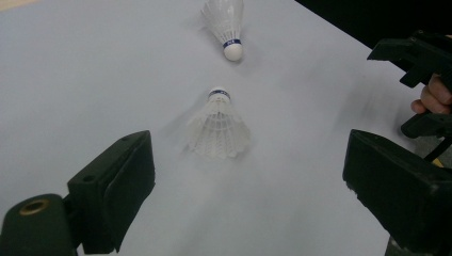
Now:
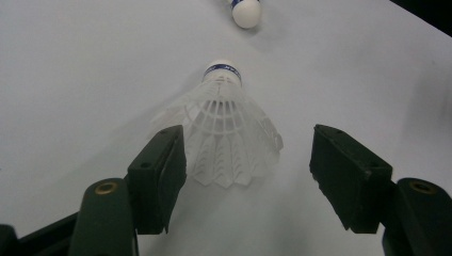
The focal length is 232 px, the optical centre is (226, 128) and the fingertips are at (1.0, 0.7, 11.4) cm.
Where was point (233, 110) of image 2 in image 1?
[226, 119]
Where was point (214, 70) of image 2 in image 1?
[214, 94]
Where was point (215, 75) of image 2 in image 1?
[215, 97]
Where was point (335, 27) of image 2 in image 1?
[296, 54]
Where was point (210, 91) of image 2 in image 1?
[213, 108]
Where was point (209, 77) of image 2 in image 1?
[211, 98]
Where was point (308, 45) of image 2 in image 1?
[276, 69]
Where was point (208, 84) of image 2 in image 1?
[211, 104]
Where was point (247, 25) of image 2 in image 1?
[234, 58]
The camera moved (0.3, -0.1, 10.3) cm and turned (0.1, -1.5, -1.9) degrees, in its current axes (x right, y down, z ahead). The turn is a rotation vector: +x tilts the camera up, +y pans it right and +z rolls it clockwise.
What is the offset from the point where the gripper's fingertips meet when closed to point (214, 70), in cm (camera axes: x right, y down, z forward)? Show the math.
Match in image 1: (214, 94)
Lens distortion: small
With the camera's turn undone = (214, 94) rotated by (-0.1, 1.5, 1.9) degrees = (221, 94)
Disparity in y = 94 - 70 = 24 px
Pixels from centre = 94 - 128 = -34 px
Depth = (focal length * move down - pixels from centre * move ahead) / disparity = (232 * (-0.1) - (-34) * 10.3) / 24 = (-23.2 - (-350.2)) / 24 = 327 / 24 = 13.6 cm
Right of the camera = (x - centre x) * depth / focal length = (214 - 226) * 13.6 / 232 = -0.7 cm
Down from the camera = (y - centre y) * depth / focal length = (70 - 128) * 13.6 / 232 = -3.4 cm
From the fingertips = (right, down, depth) - fingertips = (-0.7, -3.4, 13.6) - (1.0, 0.7, 11.4) = (-1.7, -4.1, 2.2) cm
Between the fingers? no
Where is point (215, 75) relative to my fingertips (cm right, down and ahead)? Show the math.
Match in image 1: (215, 97)
Lens distortion: small, but there's too little parallax to triangulate reliably
Depth by eye: about 13.5 cm
Right of the camera = (x - centre x) * depth / focal length = (215 - 226) * 13.5 / 232 = -0.6 cm
Down from the camera = (y - centre y) * depth / focal length = (75 - 128) * 13.5 / 232 = -3.1 cm
From the fingertips = (right, down, depth) - fingertips = (-0.6, -3.1, 13.5) - (1.0, 0.7, 11.4) = (-1.6, -3.8, 2.1) cm
Between the fingers? no
